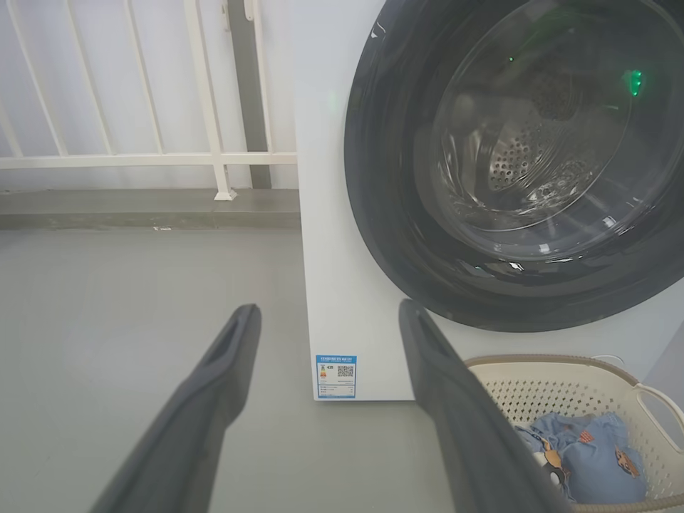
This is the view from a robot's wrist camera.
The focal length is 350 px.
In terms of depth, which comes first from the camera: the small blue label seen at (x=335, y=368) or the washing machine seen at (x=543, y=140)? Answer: the washing machine
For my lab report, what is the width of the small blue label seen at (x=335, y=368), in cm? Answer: 6.7 cm
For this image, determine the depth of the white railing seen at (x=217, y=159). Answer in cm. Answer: 127.3 cm
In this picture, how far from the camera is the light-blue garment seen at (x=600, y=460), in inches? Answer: 18.2 in
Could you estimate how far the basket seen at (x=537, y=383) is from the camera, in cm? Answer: 57.7 cm
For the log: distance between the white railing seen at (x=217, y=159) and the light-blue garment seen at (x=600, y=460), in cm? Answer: 132.6 cm
